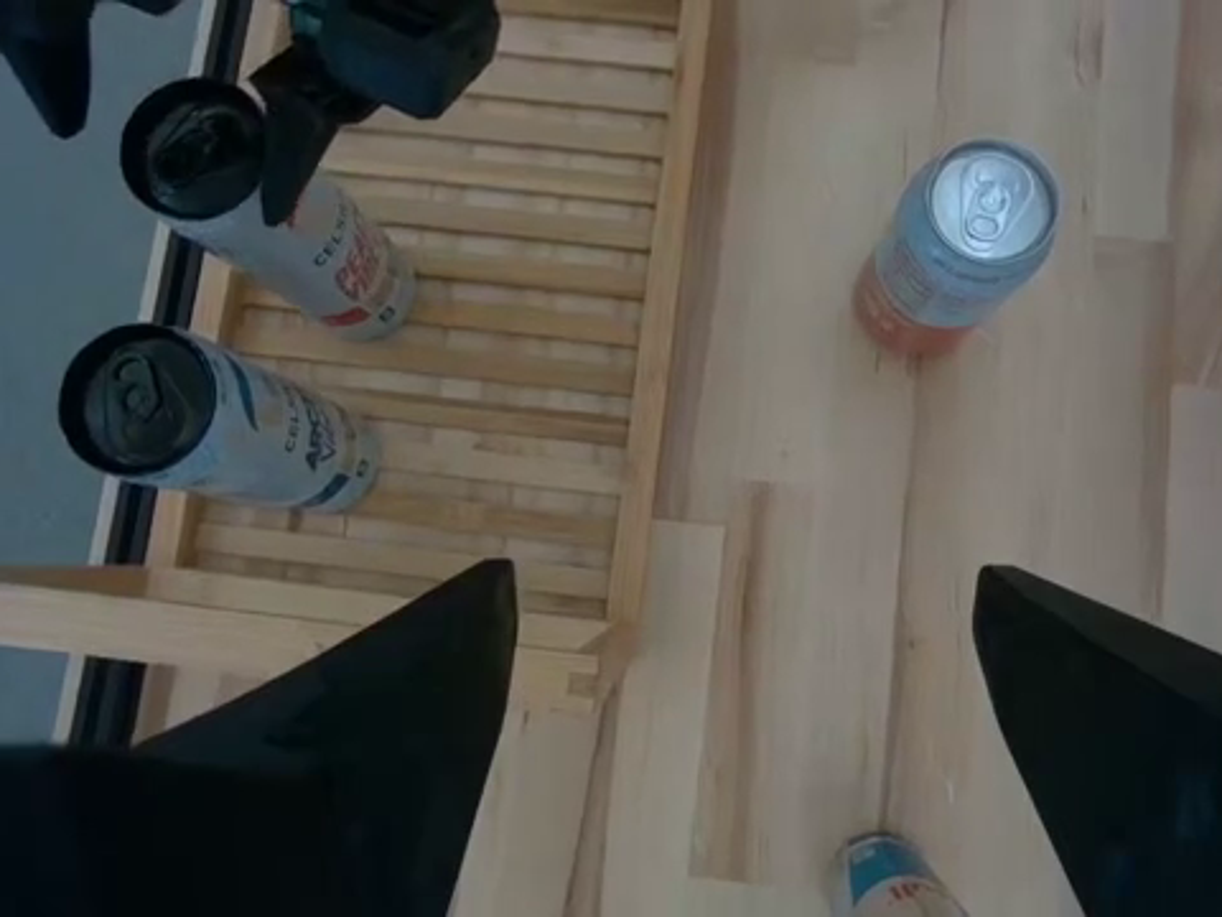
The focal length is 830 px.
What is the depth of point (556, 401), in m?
0.443
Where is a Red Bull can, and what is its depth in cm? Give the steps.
Location: (961, 253)
Edge pixels: (905, 197), (1004, 296)
Apparent size = sqrt((1004 - 905)^2 + (296 - 197)^2) = 140 px
Real size: about 5.8 cm
Depth = focal length * real size / apparent size = 830 * 5.8 / 140 = 34.4 cm
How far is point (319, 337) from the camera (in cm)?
44.5
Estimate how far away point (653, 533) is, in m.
0.433
